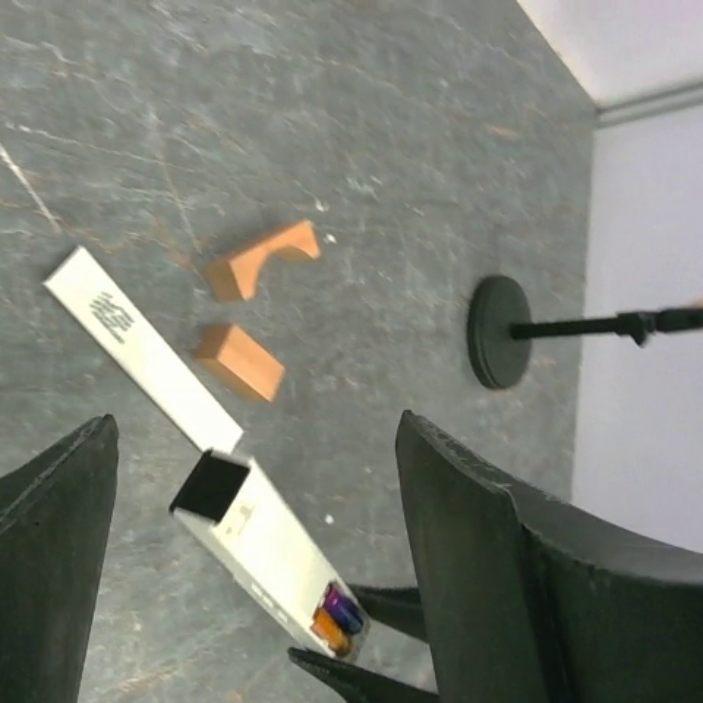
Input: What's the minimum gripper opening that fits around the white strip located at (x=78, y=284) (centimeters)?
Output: Best guess: 2.7 centimeters.
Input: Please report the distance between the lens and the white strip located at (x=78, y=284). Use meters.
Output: The camera is 0.319 meters from the white strip located at (x=78, y=284).
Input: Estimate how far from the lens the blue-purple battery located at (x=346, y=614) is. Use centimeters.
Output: Approximately 29.5 centimeters.
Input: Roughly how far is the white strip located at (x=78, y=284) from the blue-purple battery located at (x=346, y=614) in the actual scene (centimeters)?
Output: The distance is about 20.7 centimeters.
